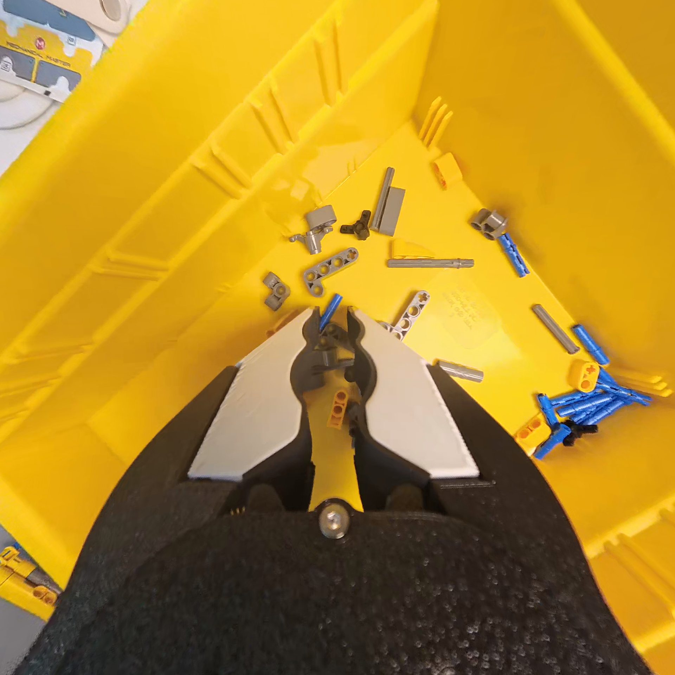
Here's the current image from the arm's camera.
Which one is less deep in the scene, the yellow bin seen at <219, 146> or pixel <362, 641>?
pixel <362, 641>
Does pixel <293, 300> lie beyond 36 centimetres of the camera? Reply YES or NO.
NO
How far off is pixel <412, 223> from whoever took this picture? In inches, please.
5.8 inches
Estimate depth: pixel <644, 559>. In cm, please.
10.1 centimetres
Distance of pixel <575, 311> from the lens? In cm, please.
14.1 centimetres
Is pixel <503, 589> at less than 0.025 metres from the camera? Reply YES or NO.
NO
